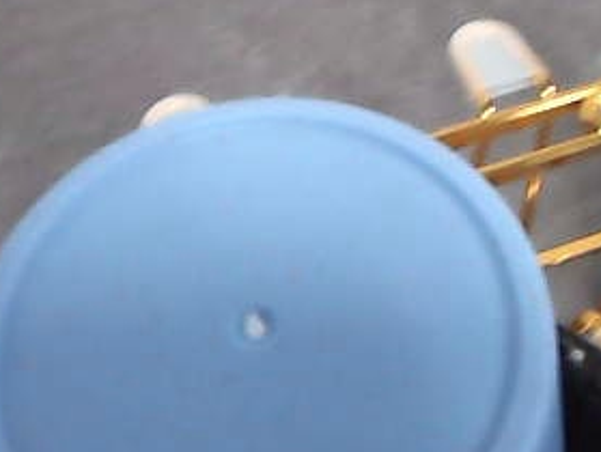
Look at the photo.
* **closest between the surface at <485, 364> and the surface at <434, 89>:** the surface at <485, 364>
* **d(the surface at <369, 444>, the surface at <371, 194>):** 0.03 meters
* **the surface at <371, 194> z distance from camera:** 0.10 meters
* **deeper object, the surface at <474, 412> vs the surface at <431, 67>:** the surface at <431, 67>
* **camera-nearest of the surface at <369, 444> and the surface at <281, 115>:** the surface at <369, 444>
